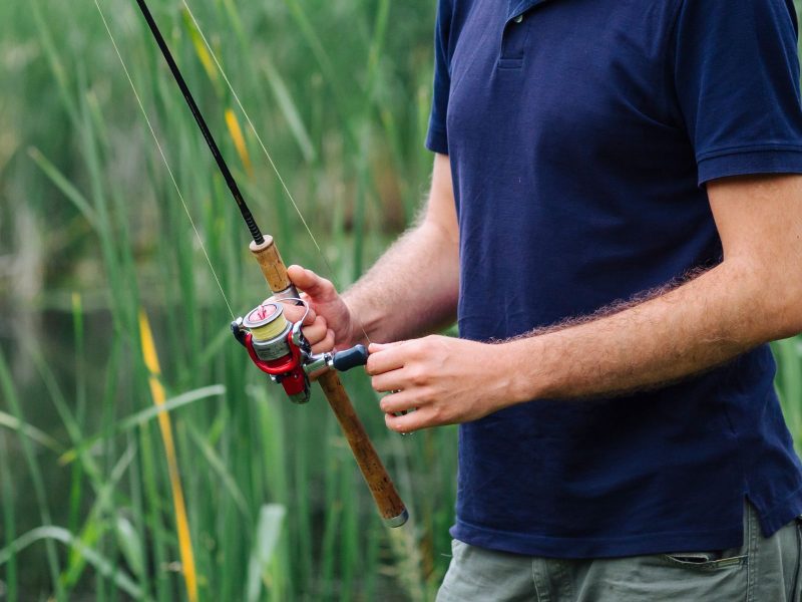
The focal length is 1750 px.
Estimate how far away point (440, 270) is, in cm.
197.7
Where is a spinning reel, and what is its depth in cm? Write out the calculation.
Position in the image: (289, 349)
Endpoints: (234, 321), (343, 371)
Apparent size = √((343 - 234)² + (371 - 321)²) = 120 px
Physical size ≈ 11.6 cm
Depth = focal length · physical size / apparent size = 1750 · 11.6 / 120 = 169.2 cm
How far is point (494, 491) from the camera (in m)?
1.787
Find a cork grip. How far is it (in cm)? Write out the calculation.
Position in the image: (340, 404)
Endpoints: (254, 242), (400, 525)
Apparent size = √((400 - 254)² + (525 - 242)²) = 318 px
Physical size ≈ 32.1 cm
Depth = focal length · physical size / apparent size = 1750 · 32.1 / 318 = 176.7 cm
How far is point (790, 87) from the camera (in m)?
1.592
